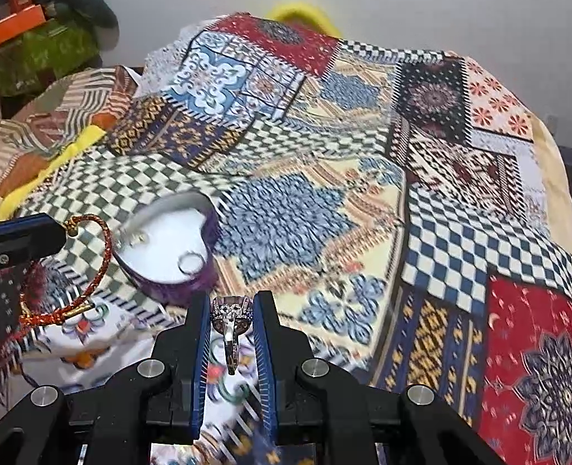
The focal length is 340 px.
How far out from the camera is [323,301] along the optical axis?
233 millimetres

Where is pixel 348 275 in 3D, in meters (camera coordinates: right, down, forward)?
(0.046, 0.031, 0.246)

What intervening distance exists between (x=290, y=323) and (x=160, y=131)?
37.3cm

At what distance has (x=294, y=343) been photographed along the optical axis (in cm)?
9.2

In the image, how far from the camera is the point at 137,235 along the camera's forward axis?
0.292 m

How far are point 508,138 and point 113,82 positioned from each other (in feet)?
3.348

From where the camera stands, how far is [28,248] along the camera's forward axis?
0.127 metres

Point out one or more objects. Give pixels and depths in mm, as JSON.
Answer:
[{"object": "patchwork bedspread", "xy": [432, 212], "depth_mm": 317}, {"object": "purple heart-shaped box", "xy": [175, 248], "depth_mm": 282}, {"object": "stone", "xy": [231, 320], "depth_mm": 122}]

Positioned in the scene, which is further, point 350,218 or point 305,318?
point 350,218

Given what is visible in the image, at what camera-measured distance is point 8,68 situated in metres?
1.065

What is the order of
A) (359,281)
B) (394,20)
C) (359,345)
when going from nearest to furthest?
(359,345) < (359,281) < (394,20)

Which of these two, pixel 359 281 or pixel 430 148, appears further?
pixel 430 148

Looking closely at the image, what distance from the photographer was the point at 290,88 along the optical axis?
55.5 cm

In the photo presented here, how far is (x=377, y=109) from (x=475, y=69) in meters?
0.280

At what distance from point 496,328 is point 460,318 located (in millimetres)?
37

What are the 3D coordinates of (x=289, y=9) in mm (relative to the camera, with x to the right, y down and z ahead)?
(50, -869, 1152)

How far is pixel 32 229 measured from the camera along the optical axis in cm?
13.3

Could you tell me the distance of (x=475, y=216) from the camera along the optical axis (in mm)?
329
